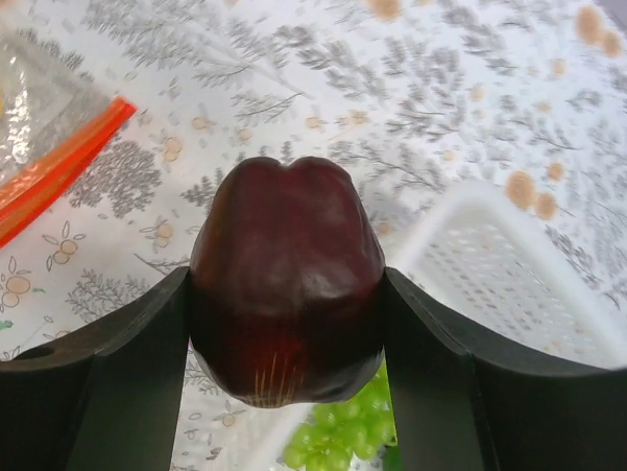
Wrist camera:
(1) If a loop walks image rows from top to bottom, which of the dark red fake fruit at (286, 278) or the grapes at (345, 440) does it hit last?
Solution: the grapes
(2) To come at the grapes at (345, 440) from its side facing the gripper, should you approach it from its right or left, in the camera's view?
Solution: left
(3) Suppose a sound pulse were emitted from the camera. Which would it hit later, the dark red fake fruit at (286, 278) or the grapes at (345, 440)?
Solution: the grapes
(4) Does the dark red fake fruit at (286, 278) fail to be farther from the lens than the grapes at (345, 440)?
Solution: yes
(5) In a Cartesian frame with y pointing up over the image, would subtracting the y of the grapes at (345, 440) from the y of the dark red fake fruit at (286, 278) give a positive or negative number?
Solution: positive
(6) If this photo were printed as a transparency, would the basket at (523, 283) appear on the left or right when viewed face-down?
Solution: left
